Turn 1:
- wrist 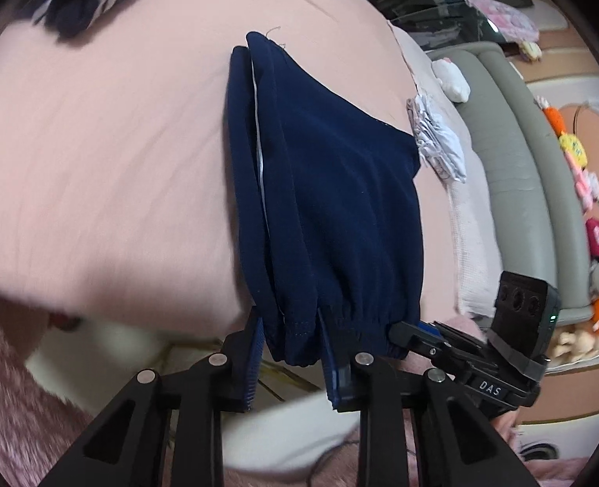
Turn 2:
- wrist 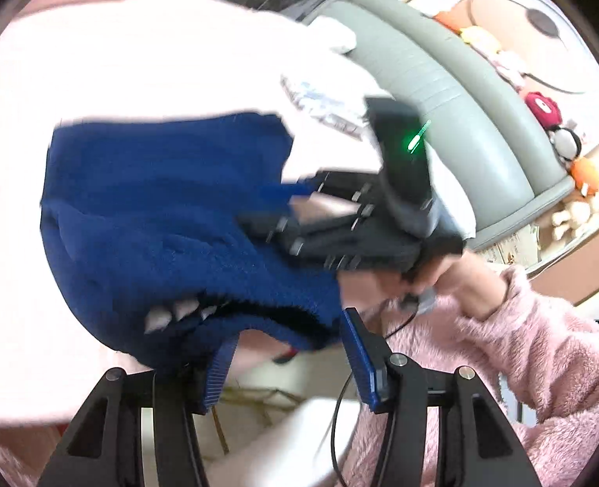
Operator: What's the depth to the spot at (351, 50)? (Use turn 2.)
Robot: approximately 34.9 inches
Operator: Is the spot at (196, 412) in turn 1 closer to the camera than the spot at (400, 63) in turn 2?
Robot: yes
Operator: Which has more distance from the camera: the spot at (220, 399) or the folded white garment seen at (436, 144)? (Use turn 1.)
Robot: the folded white garment seen at (436, 144)
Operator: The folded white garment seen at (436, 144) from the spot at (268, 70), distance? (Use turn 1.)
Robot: approximately 16.0 inches
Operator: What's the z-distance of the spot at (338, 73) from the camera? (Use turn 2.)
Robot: approximately 27.1 inches
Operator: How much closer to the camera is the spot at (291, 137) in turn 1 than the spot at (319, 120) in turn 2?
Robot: 10.3 inches
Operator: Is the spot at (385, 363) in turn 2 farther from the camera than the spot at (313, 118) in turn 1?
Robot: no
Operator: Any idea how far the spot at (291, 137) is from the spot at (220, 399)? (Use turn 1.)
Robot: approximately 6.6 inches
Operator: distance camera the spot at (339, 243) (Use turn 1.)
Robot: approximately 6.5 inches
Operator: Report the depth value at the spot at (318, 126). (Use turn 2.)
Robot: approximately 17.2 inches
